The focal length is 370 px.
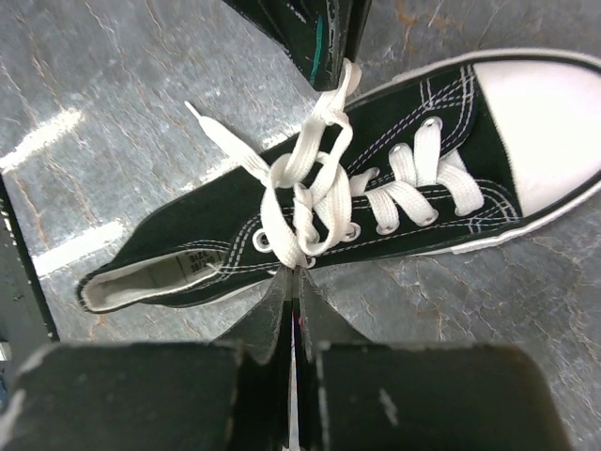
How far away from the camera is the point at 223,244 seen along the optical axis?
18.2cm

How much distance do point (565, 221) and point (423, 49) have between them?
116mm

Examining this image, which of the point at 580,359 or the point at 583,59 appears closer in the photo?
the point at 583,59

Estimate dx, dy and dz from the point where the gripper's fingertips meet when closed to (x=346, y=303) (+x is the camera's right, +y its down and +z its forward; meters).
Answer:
(0.029, 0.024, 0.065)

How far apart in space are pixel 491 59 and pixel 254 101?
0.13 metres

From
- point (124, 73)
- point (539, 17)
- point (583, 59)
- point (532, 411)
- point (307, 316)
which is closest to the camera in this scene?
point (532, 411)

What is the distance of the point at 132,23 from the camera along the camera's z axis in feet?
0.78

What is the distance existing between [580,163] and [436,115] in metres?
0.06

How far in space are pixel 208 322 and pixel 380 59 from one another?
0.19 metres

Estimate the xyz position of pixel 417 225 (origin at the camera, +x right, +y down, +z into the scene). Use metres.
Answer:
(0.049, -0.001, 0.152)

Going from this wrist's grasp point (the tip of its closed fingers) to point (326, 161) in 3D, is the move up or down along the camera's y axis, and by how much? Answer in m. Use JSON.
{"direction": "up", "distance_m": 0.048}

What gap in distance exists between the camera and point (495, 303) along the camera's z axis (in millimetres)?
194

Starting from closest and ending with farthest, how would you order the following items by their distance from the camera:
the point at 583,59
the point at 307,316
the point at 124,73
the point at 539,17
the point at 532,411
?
the point at 532,411 → the point at 307,316 → the point at 583,59 → the point at 539,17 → the point at 124,73

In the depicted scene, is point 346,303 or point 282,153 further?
point 346,303

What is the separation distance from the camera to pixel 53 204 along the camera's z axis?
26.1 centimetres

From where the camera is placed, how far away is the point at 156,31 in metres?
0.23

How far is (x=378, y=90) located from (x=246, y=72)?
0.09 meters

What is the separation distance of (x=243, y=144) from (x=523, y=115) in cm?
13.7

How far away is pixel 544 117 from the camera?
0.477ft

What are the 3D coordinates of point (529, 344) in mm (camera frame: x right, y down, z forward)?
(121, 62, 191)

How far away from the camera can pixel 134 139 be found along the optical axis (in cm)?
24.2

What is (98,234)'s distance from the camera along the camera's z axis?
0.830ft

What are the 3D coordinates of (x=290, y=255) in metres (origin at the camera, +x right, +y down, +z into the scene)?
(-0.003, 0.011, 0.139)

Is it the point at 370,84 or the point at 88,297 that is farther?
the point at 370,84

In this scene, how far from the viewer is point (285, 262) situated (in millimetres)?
140

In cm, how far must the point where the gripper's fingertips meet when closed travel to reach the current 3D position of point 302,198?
3.2

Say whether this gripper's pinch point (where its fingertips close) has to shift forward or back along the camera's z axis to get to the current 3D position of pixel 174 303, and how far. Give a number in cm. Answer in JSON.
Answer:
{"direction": "forward", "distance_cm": 3.7}
